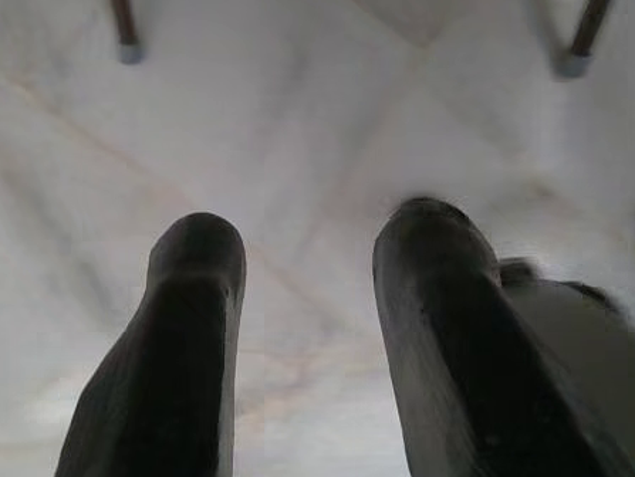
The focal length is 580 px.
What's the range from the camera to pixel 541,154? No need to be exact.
60 centimetres
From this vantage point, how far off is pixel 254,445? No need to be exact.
65 centimetres
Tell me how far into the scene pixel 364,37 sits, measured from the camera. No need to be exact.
59 centimetres
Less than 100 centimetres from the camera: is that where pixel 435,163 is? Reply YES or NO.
YES
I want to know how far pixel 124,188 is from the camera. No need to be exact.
61 centimetres
